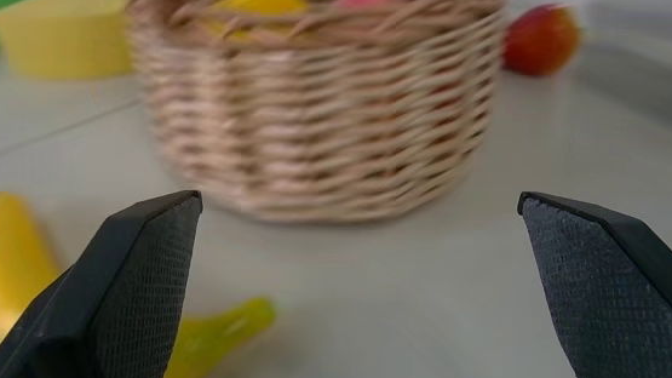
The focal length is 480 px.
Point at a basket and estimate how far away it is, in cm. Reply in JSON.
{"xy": [319, 112], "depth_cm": 19.7}
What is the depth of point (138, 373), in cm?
7.1
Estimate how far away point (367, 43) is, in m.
0.182
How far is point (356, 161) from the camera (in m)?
0.213
